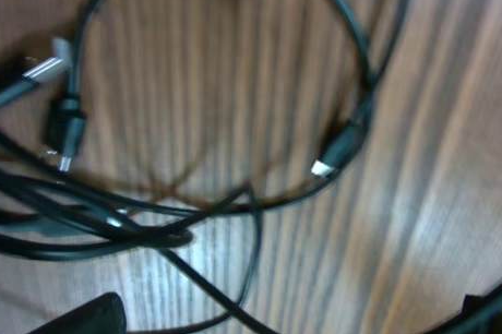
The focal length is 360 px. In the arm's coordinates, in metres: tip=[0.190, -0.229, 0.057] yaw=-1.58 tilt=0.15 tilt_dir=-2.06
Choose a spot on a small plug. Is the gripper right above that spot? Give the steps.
Small plug: at (64, 129)
Spot straight below the gripper: (277, 186)
Gap right in the image: about -0.078 m
Gap up in the image: about 0.030 m
Image right, in the arm's axes = (cos(yaw), sin(yaw)) = (cos(-1.58), sin(-1.58)) = (-0.009, -1.000)
Image up, in the arm's axes = (-sin(yaw), cos(yaw)) = (1.000, -0.009)
Move = gap right * image right + gap up * image up = -0.078 * (-0.009, -1.000) + 0.030 * (1.000, -0.009) = (0.031, 0.078) m
Goal = tip + move = (0.190, -0.229) + (0.031, 0.078) = (0.221, -0.151) m
Length of the move = sqrt(0.031^2 + 0.078^2) = 0.084 m
Lined up (within 0.02 m)? 0.084 >= 0.02, so no
